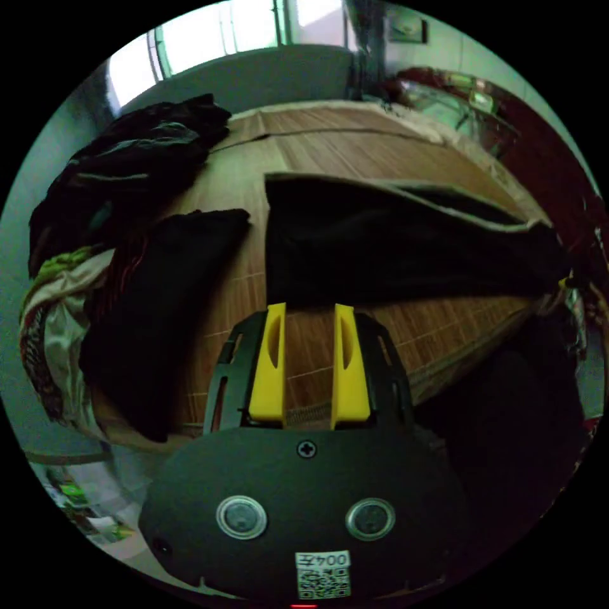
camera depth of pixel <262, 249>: 304 mm
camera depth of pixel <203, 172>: 452 mm
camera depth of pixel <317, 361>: 230 mm
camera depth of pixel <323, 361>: 229 mm
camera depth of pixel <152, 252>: 291 mm
